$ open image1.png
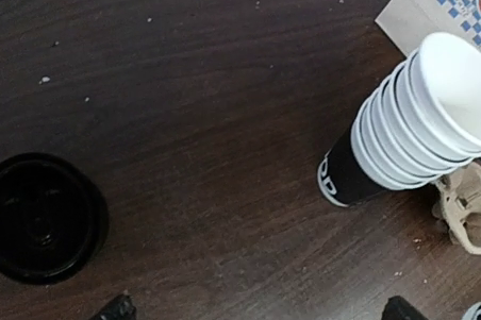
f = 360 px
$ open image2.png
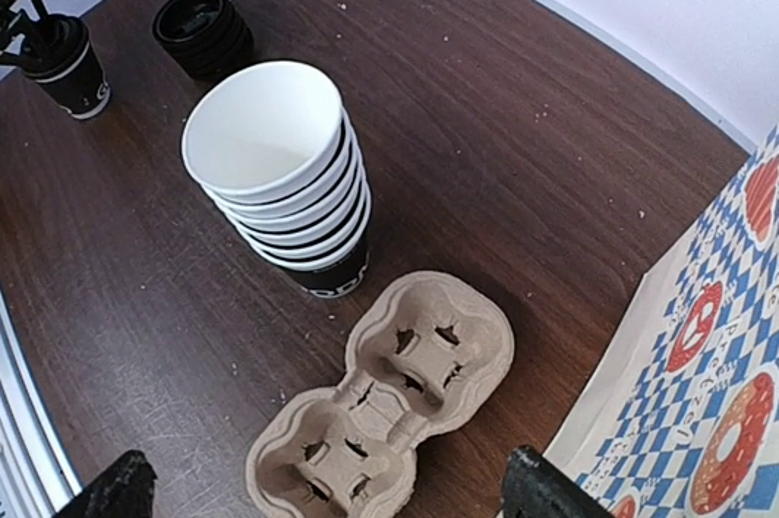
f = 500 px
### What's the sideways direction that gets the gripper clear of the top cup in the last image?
right

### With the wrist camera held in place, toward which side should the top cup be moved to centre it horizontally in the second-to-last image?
left

